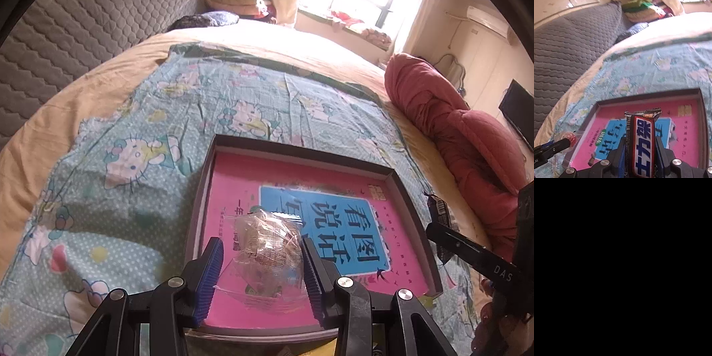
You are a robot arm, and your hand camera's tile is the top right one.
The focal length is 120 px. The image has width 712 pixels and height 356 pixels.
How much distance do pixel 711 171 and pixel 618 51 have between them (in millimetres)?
730

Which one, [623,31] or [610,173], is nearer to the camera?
[610,173]

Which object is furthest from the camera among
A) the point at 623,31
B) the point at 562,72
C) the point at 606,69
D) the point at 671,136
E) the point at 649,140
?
the point at 623,31

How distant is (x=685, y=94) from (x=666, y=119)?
0.230 ft

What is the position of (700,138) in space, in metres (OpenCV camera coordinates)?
(0.127, 0.079, 0.149)

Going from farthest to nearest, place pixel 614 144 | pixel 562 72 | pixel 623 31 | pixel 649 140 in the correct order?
pixel 623 31
pixel 562 72
pixel 614 144
pixel 649 140

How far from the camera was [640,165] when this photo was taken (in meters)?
0.084

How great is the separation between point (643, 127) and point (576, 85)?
63.0cm

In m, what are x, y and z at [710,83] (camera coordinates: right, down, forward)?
(0.215, -0.025, 0.235)

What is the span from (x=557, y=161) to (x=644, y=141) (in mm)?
311

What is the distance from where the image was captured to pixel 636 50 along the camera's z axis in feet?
2.031

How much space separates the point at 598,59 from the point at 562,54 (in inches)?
11.34

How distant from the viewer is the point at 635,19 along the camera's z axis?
61.17 inches

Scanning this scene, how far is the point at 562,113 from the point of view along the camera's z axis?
19.62 inches

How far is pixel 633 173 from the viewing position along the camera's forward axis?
8.0 cm

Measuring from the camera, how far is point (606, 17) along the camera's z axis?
120.0 centimetres

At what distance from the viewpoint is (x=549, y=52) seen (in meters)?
0.680

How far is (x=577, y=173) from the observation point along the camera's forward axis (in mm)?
64

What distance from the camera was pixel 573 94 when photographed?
1.955 ft

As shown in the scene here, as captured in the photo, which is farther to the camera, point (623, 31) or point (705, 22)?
point (623, 31)

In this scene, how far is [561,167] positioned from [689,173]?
1.067 feet

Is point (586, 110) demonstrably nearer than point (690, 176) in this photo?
No

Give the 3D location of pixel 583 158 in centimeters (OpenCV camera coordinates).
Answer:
(-10.7, 16.4, 24.2)
